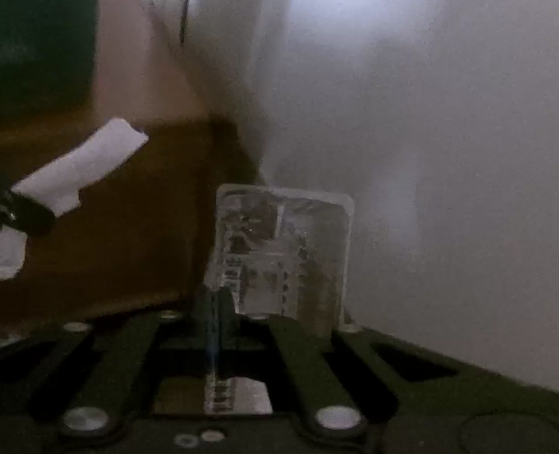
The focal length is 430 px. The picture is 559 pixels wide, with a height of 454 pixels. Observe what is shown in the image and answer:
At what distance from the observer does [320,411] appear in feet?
0.21

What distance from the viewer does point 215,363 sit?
94 millimetres

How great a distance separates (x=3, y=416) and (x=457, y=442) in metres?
0.07

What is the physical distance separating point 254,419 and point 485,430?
0.04 metres

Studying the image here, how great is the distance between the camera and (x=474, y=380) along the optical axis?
0.233 ft

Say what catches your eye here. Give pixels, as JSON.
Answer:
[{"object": "tissue", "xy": [86, 161]}]

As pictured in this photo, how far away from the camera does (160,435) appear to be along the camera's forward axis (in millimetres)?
56

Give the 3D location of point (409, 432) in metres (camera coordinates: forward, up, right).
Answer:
(0.058, -0.031, 0.021)

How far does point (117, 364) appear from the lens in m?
0.07

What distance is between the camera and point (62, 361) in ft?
0.24

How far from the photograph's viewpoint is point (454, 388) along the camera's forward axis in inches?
2.73

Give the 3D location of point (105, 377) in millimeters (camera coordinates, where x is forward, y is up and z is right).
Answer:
(69, -28, -31)

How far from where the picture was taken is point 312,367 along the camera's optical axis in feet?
0.26
